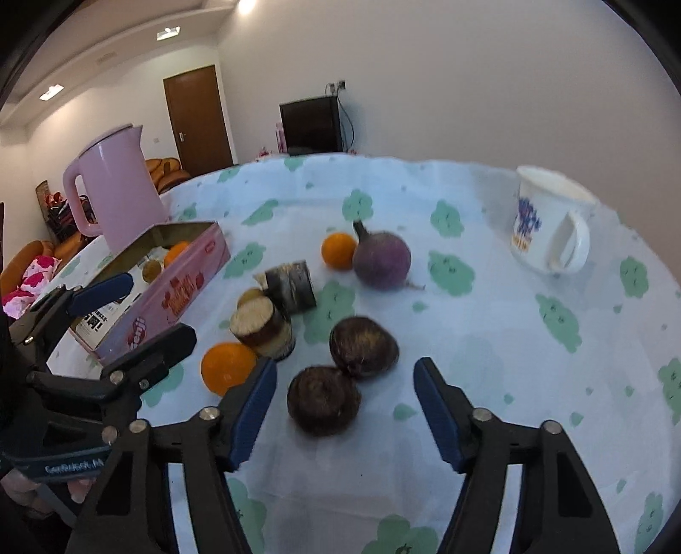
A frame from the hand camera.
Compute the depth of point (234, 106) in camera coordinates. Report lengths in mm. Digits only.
2787
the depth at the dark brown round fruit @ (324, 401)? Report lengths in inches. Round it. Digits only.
5
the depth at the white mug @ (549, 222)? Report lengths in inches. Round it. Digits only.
7
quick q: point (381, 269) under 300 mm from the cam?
yes
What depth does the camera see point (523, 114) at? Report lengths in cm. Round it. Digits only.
71
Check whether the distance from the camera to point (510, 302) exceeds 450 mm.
no
